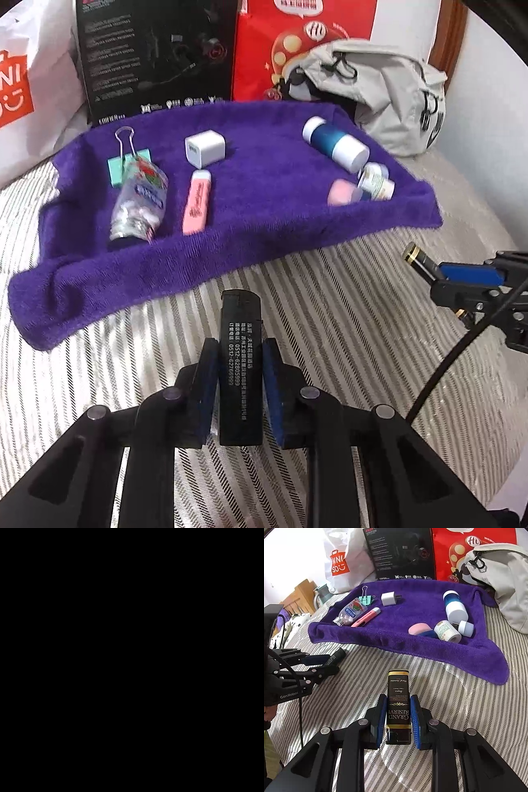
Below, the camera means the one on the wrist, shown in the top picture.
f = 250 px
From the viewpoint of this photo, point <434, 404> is 12.6cm away.
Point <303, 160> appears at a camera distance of 25.2cm.
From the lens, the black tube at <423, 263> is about 14.9cm away.
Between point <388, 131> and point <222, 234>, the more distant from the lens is point <388, 131>.
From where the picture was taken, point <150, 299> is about 14.3cm away.
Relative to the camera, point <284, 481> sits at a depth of 9.4cm.
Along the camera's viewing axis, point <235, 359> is 11.1cm out.
